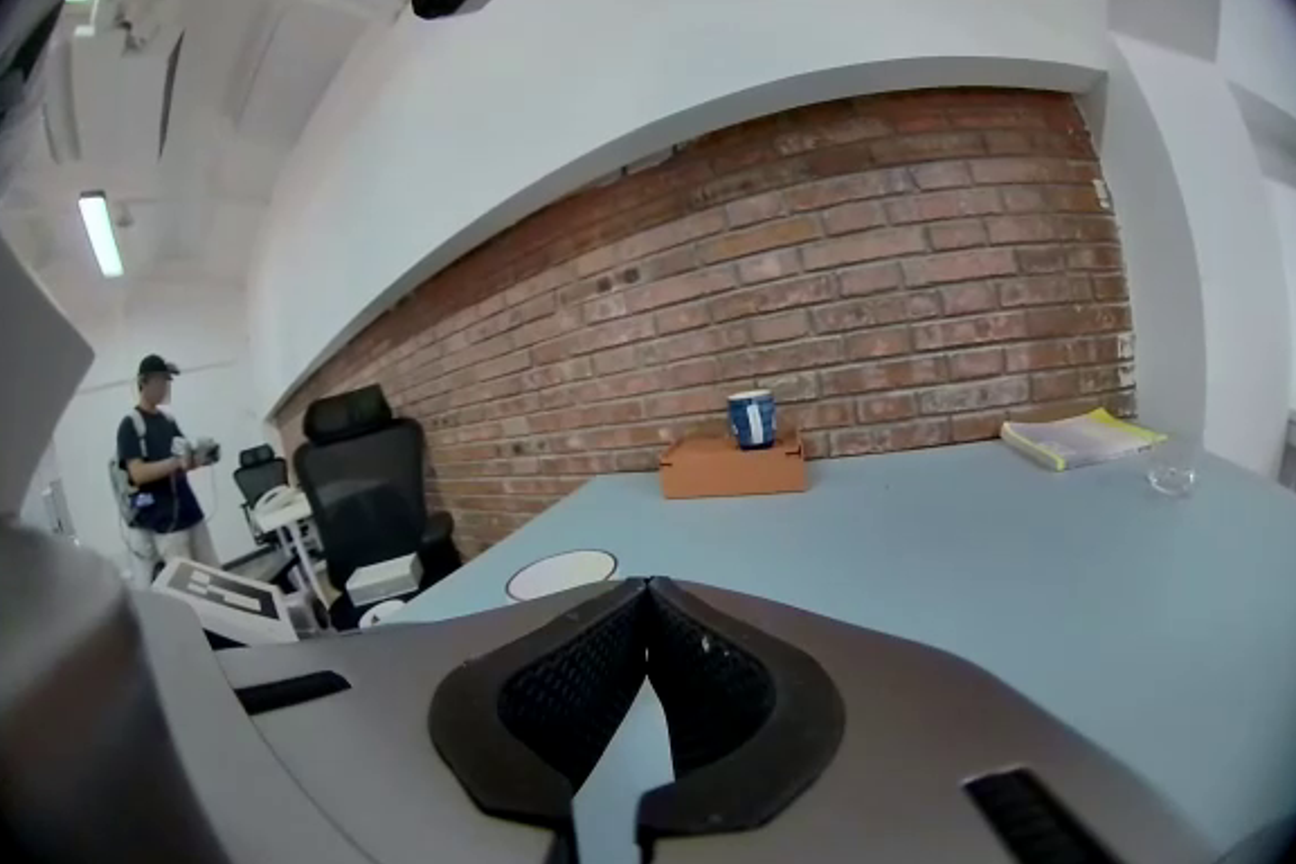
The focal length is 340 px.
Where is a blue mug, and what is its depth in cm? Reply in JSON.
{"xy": [750, 419], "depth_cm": 51.1}
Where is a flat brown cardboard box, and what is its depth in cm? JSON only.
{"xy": [734, 469], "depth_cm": 53.3}
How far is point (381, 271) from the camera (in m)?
0.886
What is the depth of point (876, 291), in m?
0.516
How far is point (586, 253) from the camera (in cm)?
73.2
